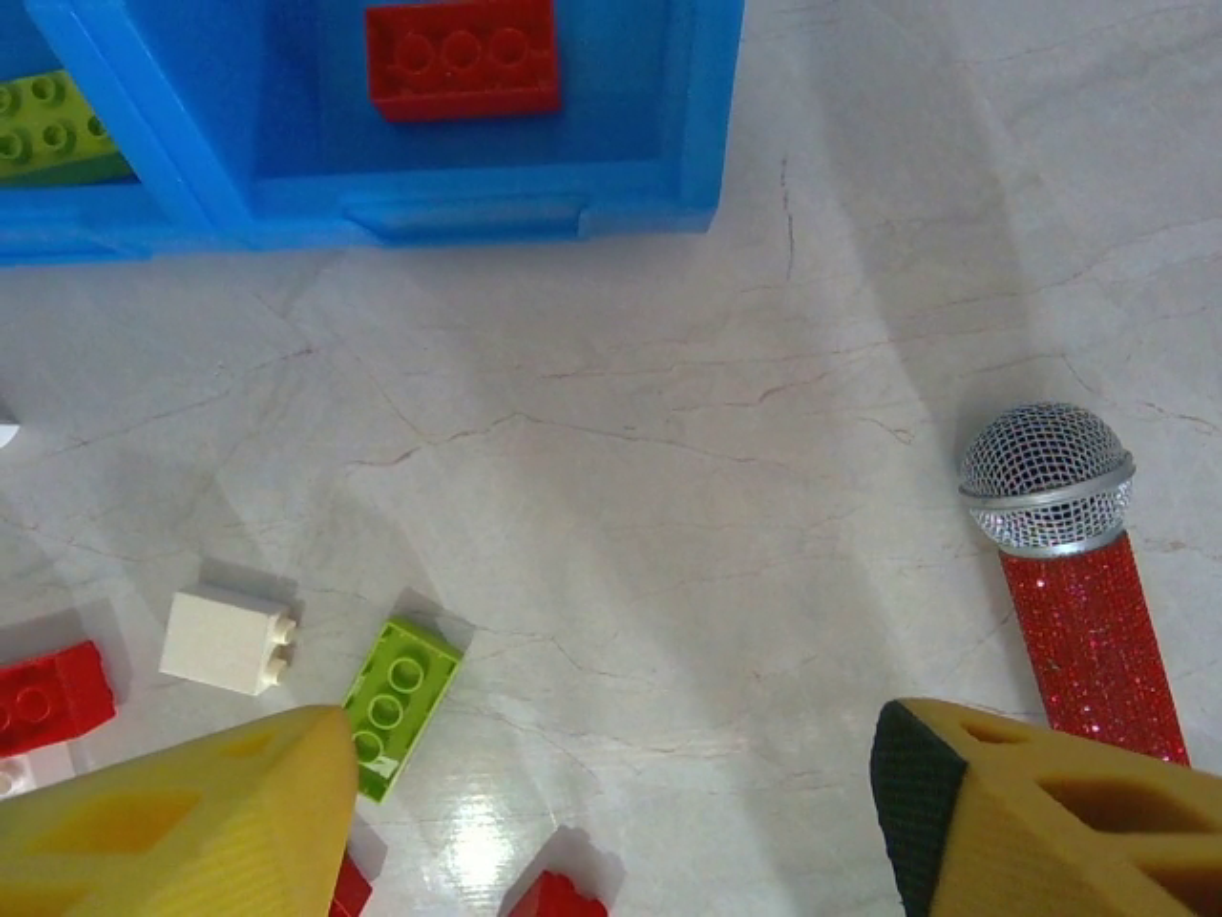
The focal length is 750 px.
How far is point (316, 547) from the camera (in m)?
0.287
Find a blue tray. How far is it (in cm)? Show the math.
Location: (631, 203)
Edges: (109, 132), (728, 132)
Apparent span = 728 - 109 = 619 px
Real span ~ 16.8 cm
Depth = focal length * real span / apparent span = 750 * 16.8 / 619 = 20.4 cm
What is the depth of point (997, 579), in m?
0.280
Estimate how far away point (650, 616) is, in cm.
28.5
